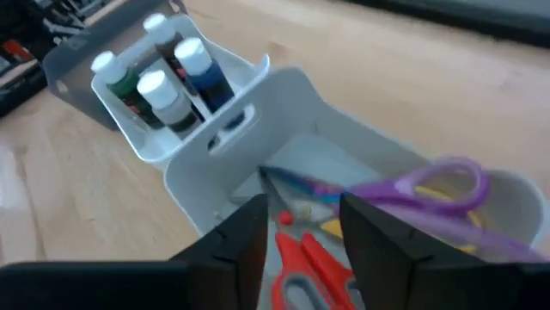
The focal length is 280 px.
Looking down the gripper's axis, how far ahead of the tips is the white bin at (298,136)? Use inches. A rough figure will do.
Counting only the direction the gripper points, the white bin at (298,136) is ahead of the jaw tips by 7 inches.
Gripper aimed at the white bin at (298,136), within 2 inches? Answer yes or no.
Yes.
